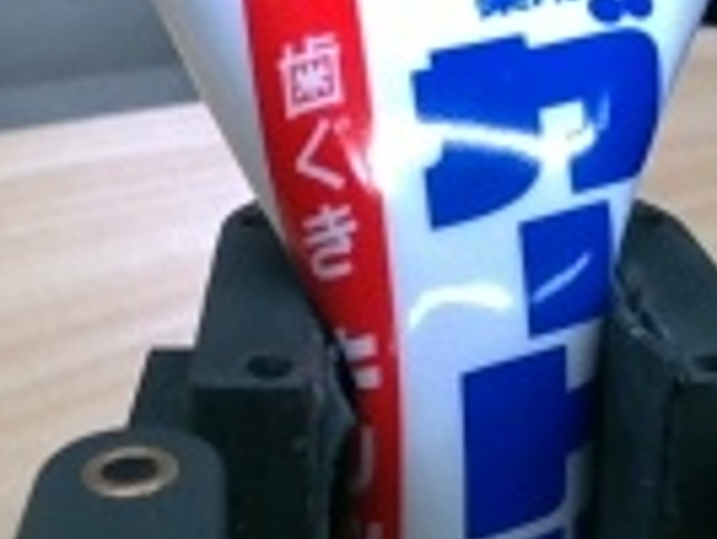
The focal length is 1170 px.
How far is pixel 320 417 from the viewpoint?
77 mm

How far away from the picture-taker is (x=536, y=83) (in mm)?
81

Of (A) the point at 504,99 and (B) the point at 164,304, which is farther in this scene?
(B) the point at 164,304

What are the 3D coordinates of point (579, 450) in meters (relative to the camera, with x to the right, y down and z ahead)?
(0.017, 0.014, 0.090)

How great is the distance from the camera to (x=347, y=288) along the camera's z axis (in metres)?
0.083

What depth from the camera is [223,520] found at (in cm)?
6.6

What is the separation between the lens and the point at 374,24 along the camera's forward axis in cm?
7.8

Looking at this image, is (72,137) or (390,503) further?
(72,137)

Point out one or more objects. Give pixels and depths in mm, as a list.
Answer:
- toothpaste tube (444, 191): 81 mm

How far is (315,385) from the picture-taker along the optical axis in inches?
3.01

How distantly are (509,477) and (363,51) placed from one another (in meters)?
0.033

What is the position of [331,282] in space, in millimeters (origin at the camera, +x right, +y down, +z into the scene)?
(-2, 1, 83)

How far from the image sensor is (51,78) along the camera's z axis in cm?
158.3

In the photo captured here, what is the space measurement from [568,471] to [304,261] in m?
0.026

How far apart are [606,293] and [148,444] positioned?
0.036 m

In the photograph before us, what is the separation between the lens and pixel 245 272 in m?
0.089

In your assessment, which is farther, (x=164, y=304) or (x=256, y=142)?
(x=164, y=304)
